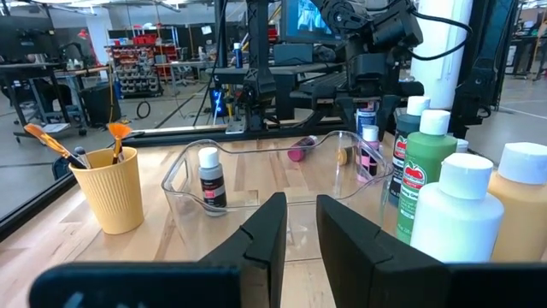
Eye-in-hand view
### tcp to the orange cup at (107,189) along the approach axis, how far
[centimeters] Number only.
23.2

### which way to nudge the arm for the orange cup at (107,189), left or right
left

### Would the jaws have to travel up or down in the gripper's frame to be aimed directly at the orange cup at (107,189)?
down

